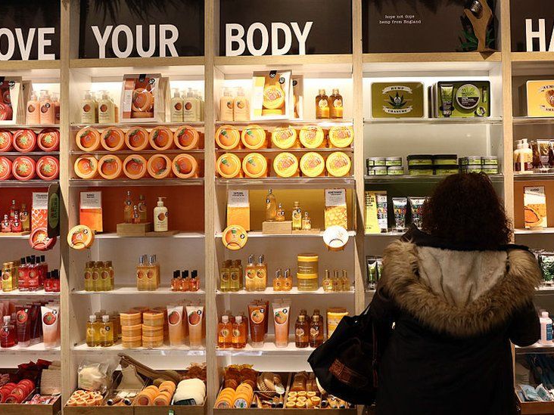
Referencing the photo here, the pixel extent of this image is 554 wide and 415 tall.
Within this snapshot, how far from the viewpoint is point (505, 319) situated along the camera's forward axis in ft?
7.29

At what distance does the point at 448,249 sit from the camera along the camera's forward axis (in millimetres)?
2256

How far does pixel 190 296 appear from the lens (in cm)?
431

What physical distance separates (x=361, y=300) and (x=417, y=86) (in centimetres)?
155

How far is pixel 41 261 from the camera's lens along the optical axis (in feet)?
14.3

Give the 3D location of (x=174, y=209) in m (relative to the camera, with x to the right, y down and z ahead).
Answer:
(-0.79, 0.02, 4.27)

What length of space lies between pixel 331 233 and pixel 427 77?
1.48 metres

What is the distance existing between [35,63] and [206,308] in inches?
82.9

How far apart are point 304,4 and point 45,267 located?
274cm

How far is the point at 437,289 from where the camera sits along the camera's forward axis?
7.40ft

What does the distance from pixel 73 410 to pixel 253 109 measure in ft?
7.81

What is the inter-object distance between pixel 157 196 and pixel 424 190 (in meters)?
2.04

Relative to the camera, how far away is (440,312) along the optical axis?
2.20 metres

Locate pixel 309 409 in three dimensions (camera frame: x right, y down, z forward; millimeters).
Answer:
(211, 1319, 3558)

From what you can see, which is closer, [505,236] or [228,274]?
[505,236]

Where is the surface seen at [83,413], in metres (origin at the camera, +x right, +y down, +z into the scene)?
(-1.29, 1.38, 3.72)

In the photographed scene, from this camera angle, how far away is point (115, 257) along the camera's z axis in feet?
14.3

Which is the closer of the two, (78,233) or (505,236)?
(505,236)

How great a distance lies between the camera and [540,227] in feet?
12.5

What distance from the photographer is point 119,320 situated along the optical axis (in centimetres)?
409

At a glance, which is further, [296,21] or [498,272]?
[296,21]
